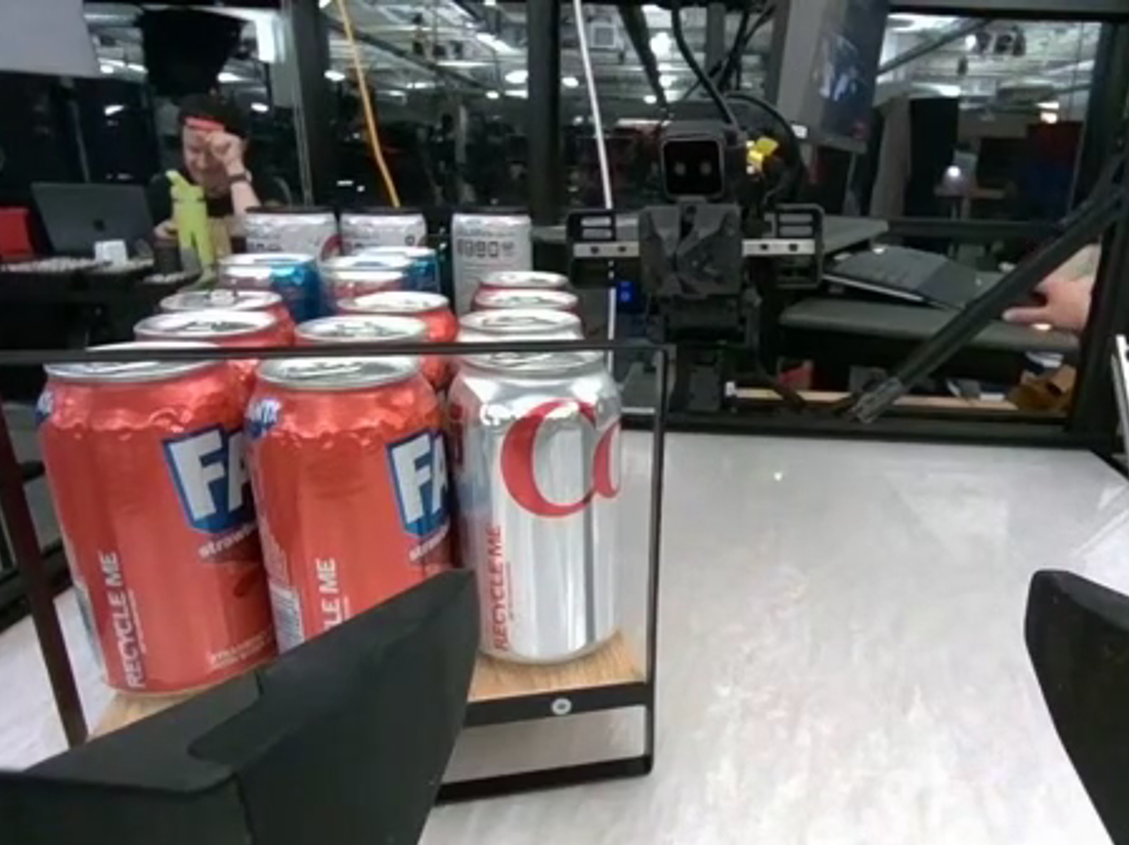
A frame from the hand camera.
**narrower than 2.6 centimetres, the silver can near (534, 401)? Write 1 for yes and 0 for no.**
0

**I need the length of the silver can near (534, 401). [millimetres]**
120 millimetres

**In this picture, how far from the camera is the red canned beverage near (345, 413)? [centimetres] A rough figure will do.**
26 centimetres

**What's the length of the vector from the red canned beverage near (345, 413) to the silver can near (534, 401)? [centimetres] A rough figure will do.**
6 centimetres

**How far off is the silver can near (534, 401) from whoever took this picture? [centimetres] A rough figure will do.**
28 centimetres

